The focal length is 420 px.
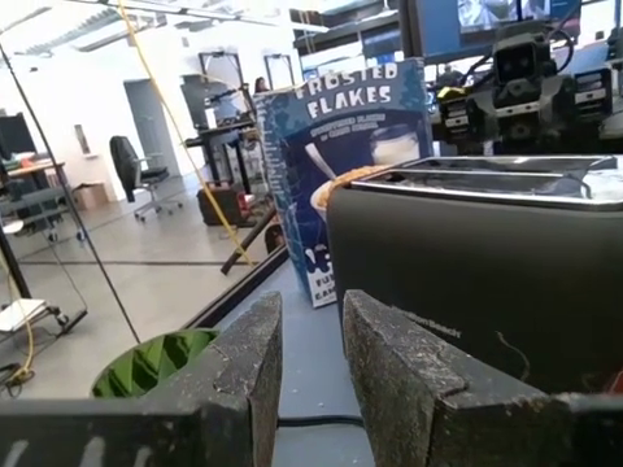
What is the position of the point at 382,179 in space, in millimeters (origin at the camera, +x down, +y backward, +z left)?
(-44, -345, -57)

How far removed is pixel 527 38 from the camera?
1.709 feet

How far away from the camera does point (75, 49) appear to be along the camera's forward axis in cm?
536.6

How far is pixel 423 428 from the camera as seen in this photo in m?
0.067

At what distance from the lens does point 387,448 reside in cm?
8.4

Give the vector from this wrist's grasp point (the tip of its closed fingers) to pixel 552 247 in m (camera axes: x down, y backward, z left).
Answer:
(-0.014, -0.097, -0.112)

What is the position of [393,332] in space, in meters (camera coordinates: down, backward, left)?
(0.019, -0.080, -0.015)

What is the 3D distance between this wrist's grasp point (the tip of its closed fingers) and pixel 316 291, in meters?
0.420

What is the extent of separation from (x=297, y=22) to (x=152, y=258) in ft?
11.489

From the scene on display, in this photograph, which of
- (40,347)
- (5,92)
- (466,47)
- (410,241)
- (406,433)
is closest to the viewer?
(406,433)

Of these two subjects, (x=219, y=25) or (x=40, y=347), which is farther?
(x=219, y=25)

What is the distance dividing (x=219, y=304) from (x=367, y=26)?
210.83 inches

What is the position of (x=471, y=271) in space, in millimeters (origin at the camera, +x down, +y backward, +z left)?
(22, -244, -90)

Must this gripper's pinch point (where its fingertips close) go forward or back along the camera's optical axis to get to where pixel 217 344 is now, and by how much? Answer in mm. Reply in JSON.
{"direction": "back", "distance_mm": 38}

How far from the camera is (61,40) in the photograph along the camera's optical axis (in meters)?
5.251

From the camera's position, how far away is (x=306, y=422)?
35.3cm

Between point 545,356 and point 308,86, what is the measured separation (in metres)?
0.357

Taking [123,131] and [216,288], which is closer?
[216,288]

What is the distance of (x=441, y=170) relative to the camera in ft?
1.042

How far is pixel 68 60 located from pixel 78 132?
3.101ft

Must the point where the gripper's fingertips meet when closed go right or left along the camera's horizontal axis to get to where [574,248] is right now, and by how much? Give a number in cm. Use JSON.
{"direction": "right", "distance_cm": 11.8}

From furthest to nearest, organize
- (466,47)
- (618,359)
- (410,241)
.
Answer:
(466,47), (410,241), (618,359)

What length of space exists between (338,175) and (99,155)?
599.0cm

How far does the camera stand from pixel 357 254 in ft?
1.082

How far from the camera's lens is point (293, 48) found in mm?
5418

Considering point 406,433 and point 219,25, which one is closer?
point 406,433

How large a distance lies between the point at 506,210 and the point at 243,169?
4.904 meters
